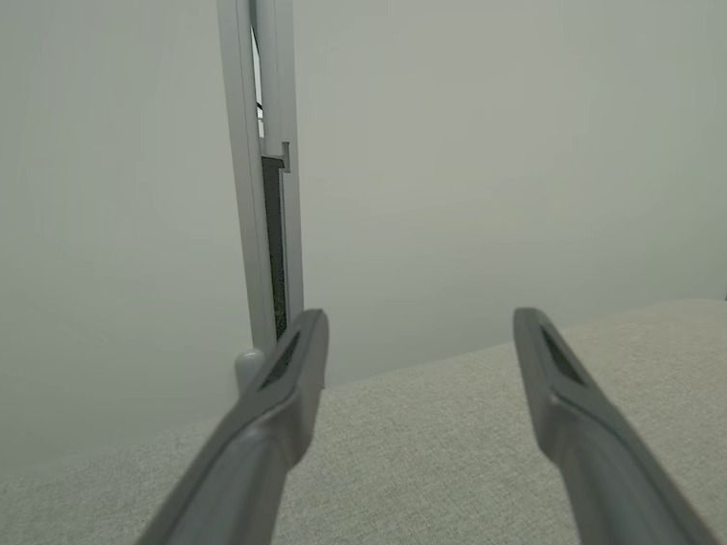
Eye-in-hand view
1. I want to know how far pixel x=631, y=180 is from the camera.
It's roughly 77.6 cm from the lens.
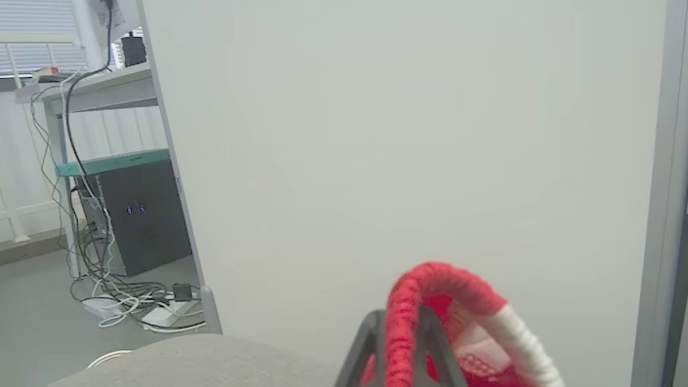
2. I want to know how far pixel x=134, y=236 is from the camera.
It's roughly 201.4 cm from the lens.
